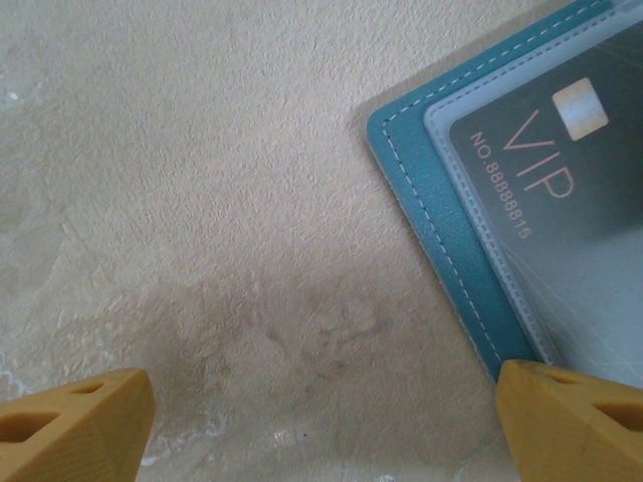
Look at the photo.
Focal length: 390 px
### how far pixel (326, 354) from pixel (441, 399)
Give it in millimeters. A rough figure will do. Leave out the unit.
31

### Based on this photo, what's the distance between pixel (378, 288) and pixel (125, 353), in millimeters? A rough figure will do. Leave out the unit.
67

### I'd like the distance from the camera to pixel (456, 373). Give it in millimeters. A rough figure will do. Leave out the unit.
97

### Range to pixel (441, 399), in millimeters? A rough figure will do. Leave out the unit.
98

